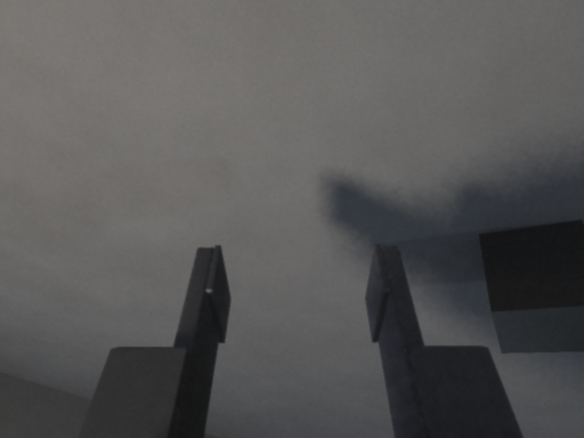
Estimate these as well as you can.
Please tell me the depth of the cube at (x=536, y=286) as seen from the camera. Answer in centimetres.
Around 13.0 cm.

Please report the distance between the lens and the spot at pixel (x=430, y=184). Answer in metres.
Around 0.137 m.

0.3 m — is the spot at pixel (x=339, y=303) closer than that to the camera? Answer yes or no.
Yes.

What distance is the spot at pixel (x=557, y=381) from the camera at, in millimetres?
Around 236 mm.

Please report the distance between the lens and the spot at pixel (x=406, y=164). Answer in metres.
Around 0.132 m.

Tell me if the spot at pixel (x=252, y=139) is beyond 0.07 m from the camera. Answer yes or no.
Yes.

